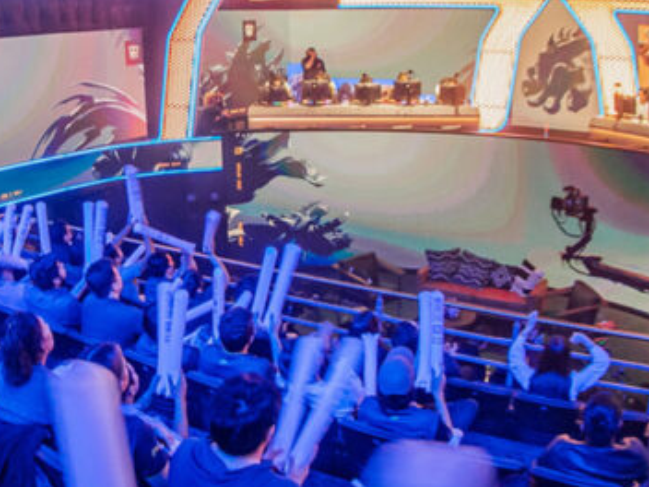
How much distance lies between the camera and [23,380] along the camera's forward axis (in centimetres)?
300

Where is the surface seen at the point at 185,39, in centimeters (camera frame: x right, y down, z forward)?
(-200, -290, 1207)

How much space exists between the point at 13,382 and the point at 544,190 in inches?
357

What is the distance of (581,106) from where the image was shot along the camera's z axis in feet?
37.3

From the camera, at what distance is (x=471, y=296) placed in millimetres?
11212

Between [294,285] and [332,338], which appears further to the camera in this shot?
[294,285]

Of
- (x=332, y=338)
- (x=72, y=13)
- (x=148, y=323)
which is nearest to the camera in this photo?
(x=148, y=323)

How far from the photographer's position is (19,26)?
33.1 feet

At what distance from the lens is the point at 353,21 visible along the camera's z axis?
12390 millimetres

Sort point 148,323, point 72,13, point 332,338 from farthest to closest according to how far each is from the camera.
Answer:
point 72,13, point 332,338, point 148,323

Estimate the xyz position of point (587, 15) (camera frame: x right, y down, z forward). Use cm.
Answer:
(301, -272, 1084)

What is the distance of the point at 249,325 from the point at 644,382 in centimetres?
804

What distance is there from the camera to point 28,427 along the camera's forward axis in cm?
296

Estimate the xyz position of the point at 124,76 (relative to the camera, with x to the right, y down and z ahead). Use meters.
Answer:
(-2.85, -2.37, 11.94)

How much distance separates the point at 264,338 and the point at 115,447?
352cm

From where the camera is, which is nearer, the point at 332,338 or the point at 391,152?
the point at 332,338

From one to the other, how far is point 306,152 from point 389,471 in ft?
37.2

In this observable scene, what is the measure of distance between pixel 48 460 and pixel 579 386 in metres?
2.94

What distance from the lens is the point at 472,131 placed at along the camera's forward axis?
11559mm

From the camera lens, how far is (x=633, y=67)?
427 inches

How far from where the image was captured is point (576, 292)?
11.1 m

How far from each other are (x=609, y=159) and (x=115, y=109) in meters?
6.28
